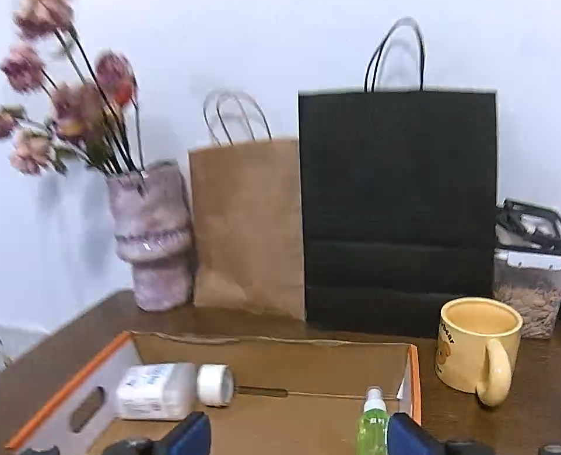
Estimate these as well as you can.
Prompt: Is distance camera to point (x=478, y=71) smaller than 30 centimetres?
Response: No

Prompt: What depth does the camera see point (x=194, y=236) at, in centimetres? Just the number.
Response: 73.0

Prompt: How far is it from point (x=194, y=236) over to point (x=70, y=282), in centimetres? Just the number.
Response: 42.1

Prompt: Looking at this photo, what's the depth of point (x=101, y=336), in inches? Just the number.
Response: 25.2

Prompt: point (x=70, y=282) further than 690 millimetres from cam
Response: Yes

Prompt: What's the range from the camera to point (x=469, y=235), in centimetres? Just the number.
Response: 50.1

